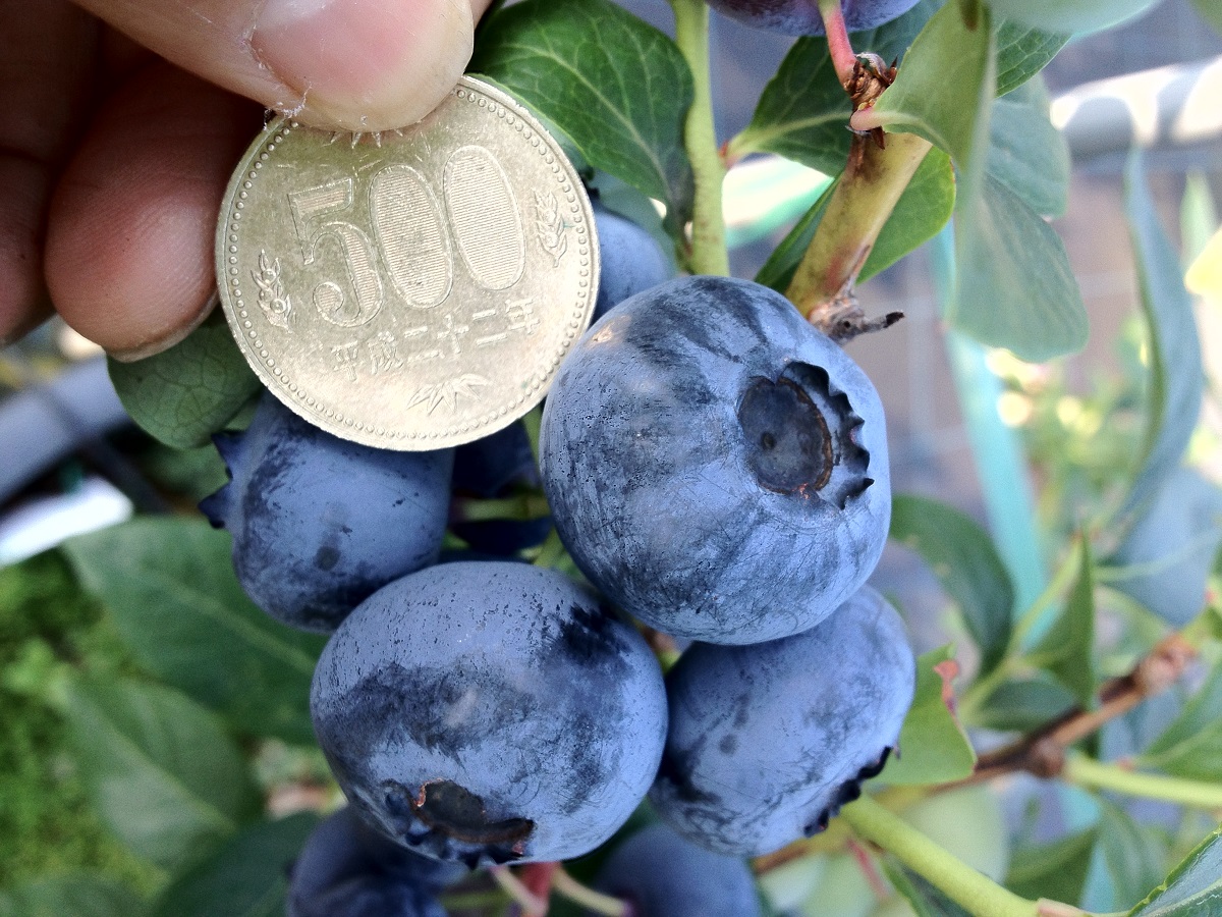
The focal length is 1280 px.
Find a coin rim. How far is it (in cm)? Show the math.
Position in the image: (417, 438)
Endpoints: (230, 331), (597, 247)
Size in pixels = sqrt((597 - 230)^2 + (331 - 247)^2) = 376 px
True size: about 2.7 cm
Distance from the camera = focal length * true size / size in pixels = 1280 * 2.7 / 376 = 9.2 cm
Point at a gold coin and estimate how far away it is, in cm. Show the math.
Position in the image: (410, 271)
Endpoints: (224, 301), (594, 243)
Size in pixels = sqrt((594 - 224)^2 + (301 - 243)^2) = 375 px
True size: about 2.8 cm
Distance from the camera = focal length * true size / size in pixels = 1280 * 2.8 / 375 = 9.6 cm
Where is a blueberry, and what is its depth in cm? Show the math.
Position in the image: (716, 464)
Endpoints: (613, 310), (819, 617)
Size in pixels = sqrt((819 - 613)^2 + (617 - 310)^2) = 370 px
True size: about 2.3 cm
Distance from the camera = focal length * true size / size in pixels = 1280 * 2.3 / 370 = 8.0 cm
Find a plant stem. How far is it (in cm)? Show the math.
Position in the image: (853, 219)
Endpoints: (801, 312), (904, 133)
Size in pixels = sqrt((904 - 801)^2 + (312 - 133)^2) = 207 px
True size: about 1.3 cm
Distance from the camera = focal length * true size / size in pixels = 1280 * 1.3 / 207 = 8.0 cm
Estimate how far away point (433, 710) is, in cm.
7.8
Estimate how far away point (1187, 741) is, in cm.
13.4
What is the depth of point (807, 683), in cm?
8.7
